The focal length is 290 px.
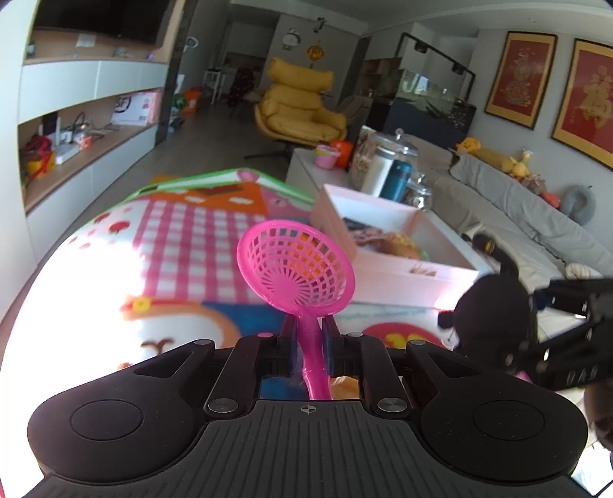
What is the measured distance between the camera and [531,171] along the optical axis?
1784 millimetres

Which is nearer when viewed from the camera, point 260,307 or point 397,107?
point 260,307

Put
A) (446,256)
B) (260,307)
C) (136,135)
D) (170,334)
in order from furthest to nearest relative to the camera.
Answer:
(136,135) → (446,256) → (260,307) → (170,334)

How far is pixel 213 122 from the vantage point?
11.302 feet

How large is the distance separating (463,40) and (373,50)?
6.200 feet

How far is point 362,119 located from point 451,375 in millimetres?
4252

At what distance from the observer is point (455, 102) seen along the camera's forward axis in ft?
7.917

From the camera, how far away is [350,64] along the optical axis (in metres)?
4.888

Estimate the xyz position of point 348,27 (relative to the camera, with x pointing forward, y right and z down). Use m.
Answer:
(4.371, 0.832, -4.482)

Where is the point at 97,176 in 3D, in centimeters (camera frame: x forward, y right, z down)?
(118.4, -111.0, -40.1)

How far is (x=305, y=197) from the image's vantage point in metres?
0.556

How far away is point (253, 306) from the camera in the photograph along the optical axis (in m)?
0.279

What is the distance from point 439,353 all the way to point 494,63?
338.0 centimetres

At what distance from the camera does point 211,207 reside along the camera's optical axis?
41.8 centimetres

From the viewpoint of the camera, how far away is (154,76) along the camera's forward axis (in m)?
1.584

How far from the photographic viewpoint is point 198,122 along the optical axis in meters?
3.227

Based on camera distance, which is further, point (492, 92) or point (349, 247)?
point (492, 92)

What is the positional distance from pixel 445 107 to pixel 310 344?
3111mm

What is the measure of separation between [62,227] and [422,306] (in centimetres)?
136.8

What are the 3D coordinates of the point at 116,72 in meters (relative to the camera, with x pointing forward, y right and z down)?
(1.027, -0.998, -0.939)

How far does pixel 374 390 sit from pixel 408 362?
27mm

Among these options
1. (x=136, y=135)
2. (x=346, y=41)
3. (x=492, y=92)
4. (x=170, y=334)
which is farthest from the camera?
(x=346, y=41)
